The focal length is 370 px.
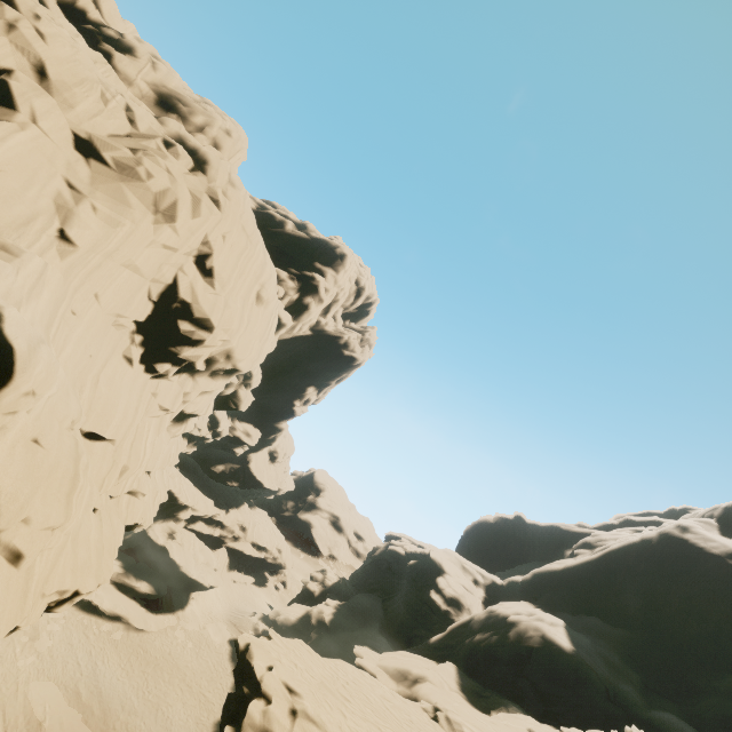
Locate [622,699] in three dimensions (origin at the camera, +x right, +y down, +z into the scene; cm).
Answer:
(1919, 2492, 2736)

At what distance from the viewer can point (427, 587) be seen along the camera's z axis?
40.8m

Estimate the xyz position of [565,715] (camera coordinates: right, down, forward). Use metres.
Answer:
(14.62, 25.60, 26.81)

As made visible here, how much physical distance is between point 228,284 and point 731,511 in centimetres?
6039

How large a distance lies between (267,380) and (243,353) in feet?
95.0

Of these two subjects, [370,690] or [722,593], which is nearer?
[370,690]

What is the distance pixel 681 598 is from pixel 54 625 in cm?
5341

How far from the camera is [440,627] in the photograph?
39.8 metres

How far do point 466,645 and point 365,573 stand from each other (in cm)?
2293

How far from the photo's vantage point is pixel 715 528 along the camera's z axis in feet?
135

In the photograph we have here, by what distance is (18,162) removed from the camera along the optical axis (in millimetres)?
11547

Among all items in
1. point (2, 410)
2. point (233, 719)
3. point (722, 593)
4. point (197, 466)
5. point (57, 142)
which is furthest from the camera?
point (197, 466)

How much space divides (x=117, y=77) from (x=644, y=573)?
200 ft

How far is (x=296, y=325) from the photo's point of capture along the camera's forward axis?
143ft

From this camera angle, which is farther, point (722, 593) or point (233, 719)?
point (722, 593)

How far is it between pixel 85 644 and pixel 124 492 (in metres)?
23.1

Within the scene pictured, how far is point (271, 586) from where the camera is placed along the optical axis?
6178 centimetres

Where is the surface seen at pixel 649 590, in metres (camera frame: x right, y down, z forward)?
(27.55, 21.88, 35.62)

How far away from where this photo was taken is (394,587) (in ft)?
160

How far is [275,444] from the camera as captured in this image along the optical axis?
60.7 m

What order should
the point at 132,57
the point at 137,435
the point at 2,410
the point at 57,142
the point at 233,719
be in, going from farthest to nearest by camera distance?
the point at 132,57, the point at 137,435, the point at 57,142, the point at 233,719, the point at 2,410

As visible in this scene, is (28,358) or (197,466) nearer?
(28,358)

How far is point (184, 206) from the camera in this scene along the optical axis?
56.1ft
